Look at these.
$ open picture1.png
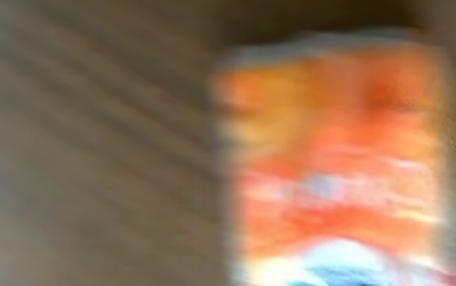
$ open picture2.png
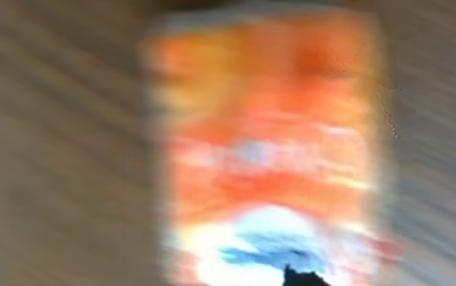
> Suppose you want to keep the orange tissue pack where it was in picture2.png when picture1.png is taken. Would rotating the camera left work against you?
Yes.
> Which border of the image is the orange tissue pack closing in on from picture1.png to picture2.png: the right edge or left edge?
Left edge.
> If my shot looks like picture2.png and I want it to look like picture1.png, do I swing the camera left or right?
Left.
